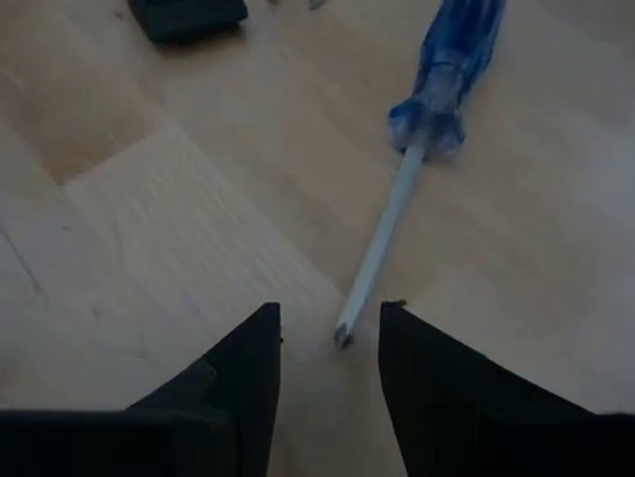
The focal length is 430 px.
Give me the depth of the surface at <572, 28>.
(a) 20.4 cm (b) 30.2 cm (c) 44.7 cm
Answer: (a) 20.4 cm
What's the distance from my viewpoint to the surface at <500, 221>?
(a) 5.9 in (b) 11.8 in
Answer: (a) 5.9 in
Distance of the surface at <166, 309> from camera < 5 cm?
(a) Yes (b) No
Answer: (b) No
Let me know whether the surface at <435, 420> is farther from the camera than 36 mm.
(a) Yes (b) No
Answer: (a) Yes
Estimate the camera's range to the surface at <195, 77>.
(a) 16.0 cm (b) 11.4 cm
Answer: (a) 16.0 cm
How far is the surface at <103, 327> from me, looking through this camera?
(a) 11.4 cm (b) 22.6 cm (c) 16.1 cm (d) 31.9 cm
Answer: (a) 11.4 cm
